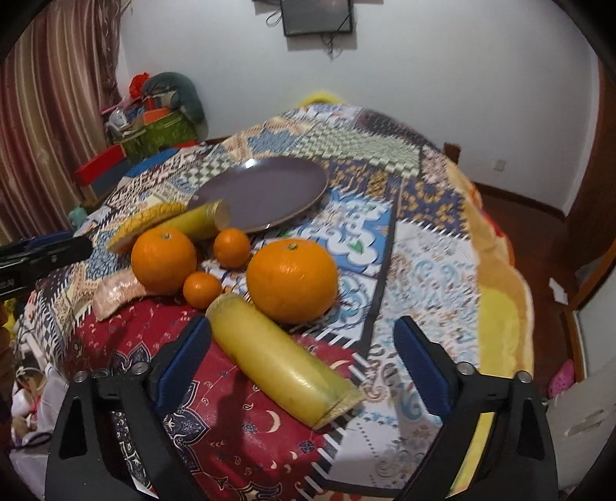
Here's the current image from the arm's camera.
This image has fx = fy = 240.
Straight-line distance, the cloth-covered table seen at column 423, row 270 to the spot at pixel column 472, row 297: 5.9 centimetres.
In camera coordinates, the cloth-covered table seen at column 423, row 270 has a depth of 21.4 centimetres.
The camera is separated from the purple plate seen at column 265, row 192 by 32.1 centimetres.
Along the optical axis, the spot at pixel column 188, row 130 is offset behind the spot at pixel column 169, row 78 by 34.5 centimetres.
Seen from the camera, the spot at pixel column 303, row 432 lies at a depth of 11.2 centimetres.
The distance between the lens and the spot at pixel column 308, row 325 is 17.0 centimetres.
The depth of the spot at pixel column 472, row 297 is 18.1 centimetres.
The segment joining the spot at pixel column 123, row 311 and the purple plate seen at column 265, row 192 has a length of 23.5 centimetres.
